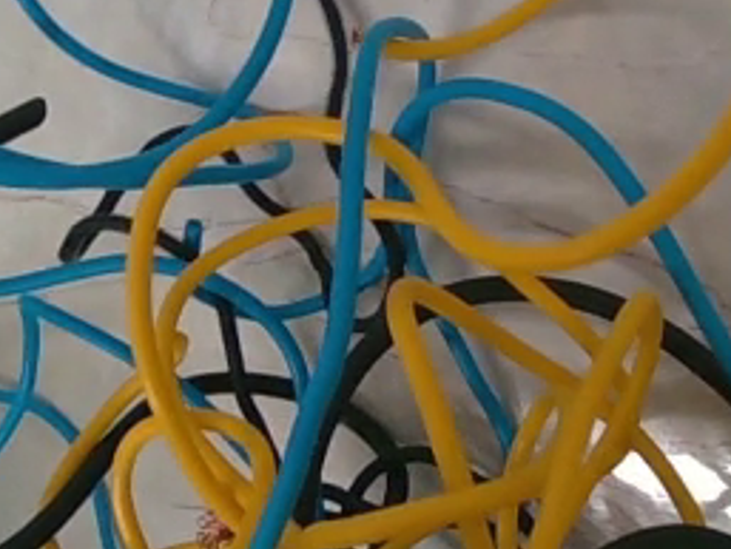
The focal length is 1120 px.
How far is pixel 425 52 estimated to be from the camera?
0.372ft

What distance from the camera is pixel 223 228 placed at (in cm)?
14.1

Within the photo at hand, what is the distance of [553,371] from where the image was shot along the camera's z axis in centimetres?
11.1

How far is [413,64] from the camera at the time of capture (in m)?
0.12

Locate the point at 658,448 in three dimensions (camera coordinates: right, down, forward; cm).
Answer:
(3.0, 1.8, 11.1)

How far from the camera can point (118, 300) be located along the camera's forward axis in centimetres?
15.8

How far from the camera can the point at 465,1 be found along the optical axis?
11.3cm

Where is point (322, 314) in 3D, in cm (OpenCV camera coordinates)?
(-0.5, 0.5, 13.4)

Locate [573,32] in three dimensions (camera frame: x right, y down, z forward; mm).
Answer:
(20, -23, 106)

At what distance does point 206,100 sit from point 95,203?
27mm

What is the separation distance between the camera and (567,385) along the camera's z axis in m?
0.11

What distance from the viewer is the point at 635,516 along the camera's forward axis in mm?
116

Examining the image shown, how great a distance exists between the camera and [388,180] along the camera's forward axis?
0.395ft
